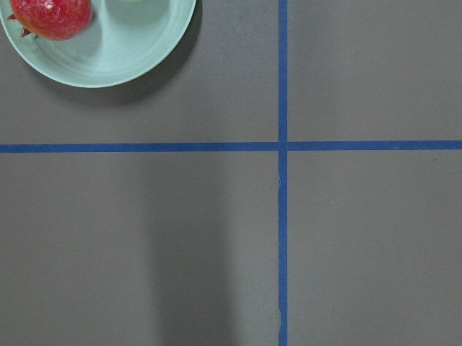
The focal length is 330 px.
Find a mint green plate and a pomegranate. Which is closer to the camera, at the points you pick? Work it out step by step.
Mint green plate: at (128, 36), depth ≈ 38.5 cm
Pomegranate: at (53, 19), depth ≈ 33.4 cm
Depths: 33.4 < 38.5
Answer: pomegranate
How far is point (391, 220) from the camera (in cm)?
37.2
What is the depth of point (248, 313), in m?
0.383
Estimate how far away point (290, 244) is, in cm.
38.0
